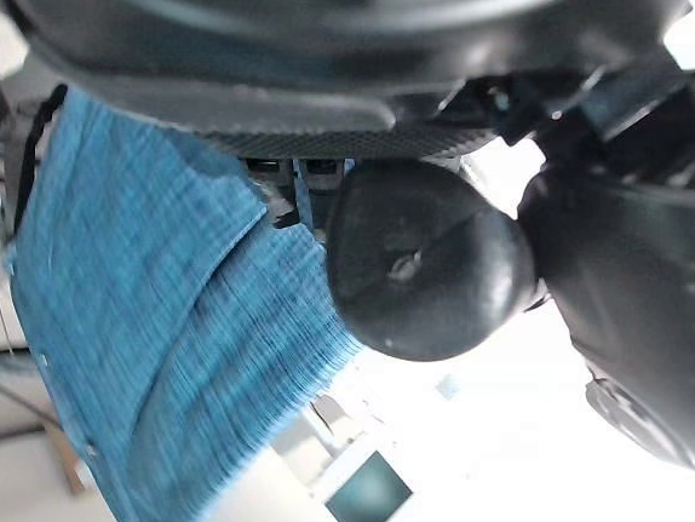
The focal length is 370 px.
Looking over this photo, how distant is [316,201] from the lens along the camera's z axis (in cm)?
10.8

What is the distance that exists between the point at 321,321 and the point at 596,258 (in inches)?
7.32

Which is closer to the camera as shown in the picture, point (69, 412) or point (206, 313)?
point (206, 313)

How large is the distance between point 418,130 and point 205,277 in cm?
24.9

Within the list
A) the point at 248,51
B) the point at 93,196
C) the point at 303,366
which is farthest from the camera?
the point at 93,196

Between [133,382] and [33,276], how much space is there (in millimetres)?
222

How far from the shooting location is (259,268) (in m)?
0.257

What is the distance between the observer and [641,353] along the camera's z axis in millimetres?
59

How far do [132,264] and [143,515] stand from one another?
0.738ft

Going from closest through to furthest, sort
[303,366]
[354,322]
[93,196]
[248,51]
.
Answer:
[248,51]
[354,322]
[303,366]
[93,196]

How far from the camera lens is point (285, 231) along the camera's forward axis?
0.249 m

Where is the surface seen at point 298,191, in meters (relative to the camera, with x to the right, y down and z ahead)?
(-0.014, -0.021, 0.112)

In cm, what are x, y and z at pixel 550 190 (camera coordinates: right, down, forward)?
(3.5, -1.2, 6.2)

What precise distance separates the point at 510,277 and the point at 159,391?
32.6 cm

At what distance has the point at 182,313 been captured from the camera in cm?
29.4

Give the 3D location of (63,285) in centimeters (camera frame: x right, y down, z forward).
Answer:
(-30.1, 2.6, 40.2)

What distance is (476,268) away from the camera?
0.066m

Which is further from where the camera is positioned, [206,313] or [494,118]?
[206,313]

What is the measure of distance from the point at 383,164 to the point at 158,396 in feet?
1.039

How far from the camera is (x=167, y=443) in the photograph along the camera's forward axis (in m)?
0.300

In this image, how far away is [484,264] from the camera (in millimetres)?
65

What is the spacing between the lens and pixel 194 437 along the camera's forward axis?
0.280m

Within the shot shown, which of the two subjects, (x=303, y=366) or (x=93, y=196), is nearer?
(x=303, y=366)
